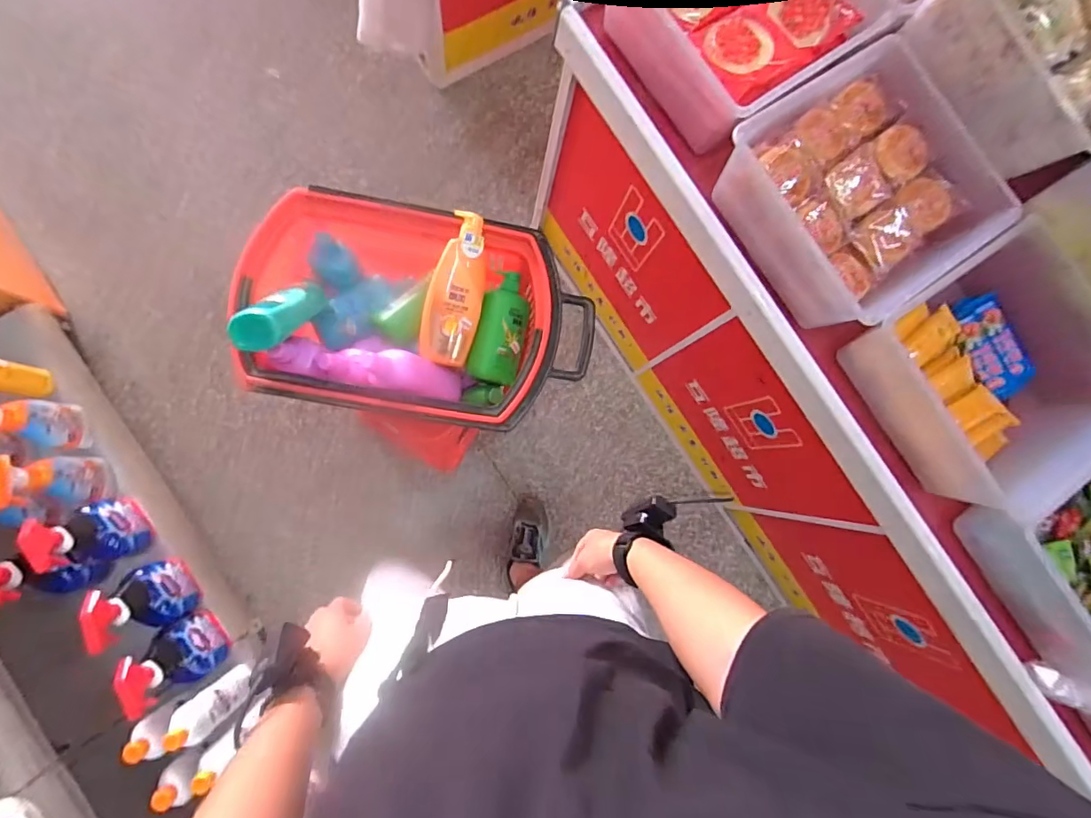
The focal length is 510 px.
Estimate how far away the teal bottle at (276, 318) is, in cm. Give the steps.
Edges: (231, 342), (324, 293)
Real size ~ 17.8 cm
Size in the image = sqrt((324 - 231)**2 + (342 - 293)**2) = 105 px
Depth = focal length * real size / size in the image = 510 * 17.8 / 105 = 86.5 cm
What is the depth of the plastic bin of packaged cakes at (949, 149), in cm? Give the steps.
Edges: (755, 263), (958, 116)
Real size ~ 34.6 cm
Size in the image = sqrt((958 - 755)**2 + (263 - 116)**2) = 251 px
Depth = focal length * real size / size in the image = 510 * 34.6 / 251 = 70.3 cm
